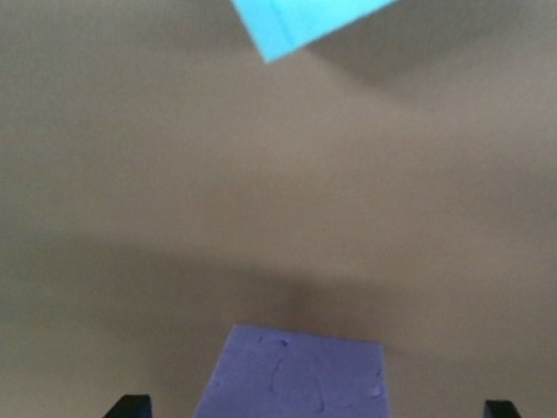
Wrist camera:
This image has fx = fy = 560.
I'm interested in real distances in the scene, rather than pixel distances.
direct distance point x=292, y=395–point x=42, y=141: 4.6 inches
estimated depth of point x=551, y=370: 8.0 inches
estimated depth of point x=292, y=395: 6.7 inches
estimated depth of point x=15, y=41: 7.4 inches
